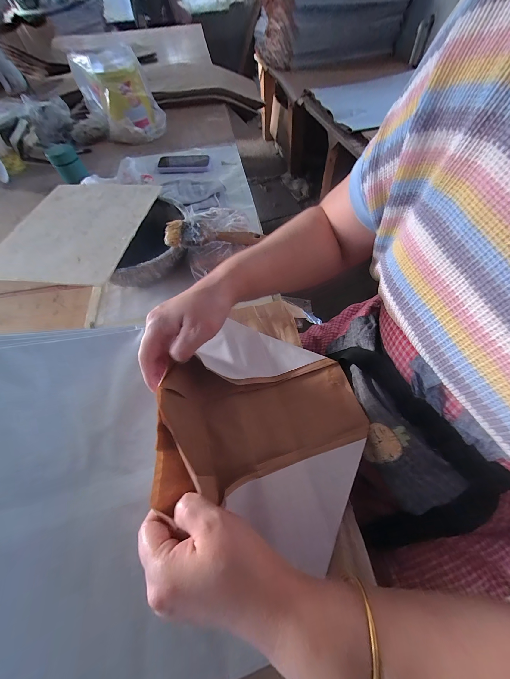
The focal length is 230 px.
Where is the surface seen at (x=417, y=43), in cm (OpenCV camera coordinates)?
(86.8, -158.2, 125.1)

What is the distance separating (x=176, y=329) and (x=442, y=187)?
9.69 inches

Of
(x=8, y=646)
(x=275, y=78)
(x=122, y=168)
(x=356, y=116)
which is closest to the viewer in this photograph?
(x=8, y=646)

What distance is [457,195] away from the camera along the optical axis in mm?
171

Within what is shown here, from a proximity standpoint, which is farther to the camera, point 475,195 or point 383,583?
point 383,583

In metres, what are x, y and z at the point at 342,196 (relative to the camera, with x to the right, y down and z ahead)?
(0.109, -0.179, 0.292)

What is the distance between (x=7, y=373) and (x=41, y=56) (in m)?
2.213

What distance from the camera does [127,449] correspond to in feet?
0.860

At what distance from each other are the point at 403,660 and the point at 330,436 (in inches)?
6.20

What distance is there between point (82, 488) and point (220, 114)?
1212 mm

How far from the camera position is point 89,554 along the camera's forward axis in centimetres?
21.6

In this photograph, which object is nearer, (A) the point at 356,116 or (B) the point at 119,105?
(B) the point at 119,105

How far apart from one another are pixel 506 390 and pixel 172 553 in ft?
0.794

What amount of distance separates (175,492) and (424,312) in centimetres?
26.6

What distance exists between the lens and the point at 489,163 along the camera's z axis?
0.152 m

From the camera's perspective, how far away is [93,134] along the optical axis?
844 millimetres

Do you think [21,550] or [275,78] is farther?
[275,78]

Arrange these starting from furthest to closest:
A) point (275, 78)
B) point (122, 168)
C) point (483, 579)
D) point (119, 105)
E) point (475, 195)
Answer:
point (275, 78) → point (119, 105) → point (122, 168) → point (483, 579) → point (475, 195)

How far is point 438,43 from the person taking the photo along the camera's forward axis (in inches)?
6.58

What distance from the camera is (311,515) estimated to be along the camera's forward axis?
0.236m

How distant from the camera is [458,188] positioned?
170 mm

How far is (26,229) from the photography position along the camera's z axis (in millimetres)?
452

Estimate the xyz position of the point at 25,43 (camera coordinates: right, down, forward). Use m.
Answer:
(-1.304, -1.684, 1.334)
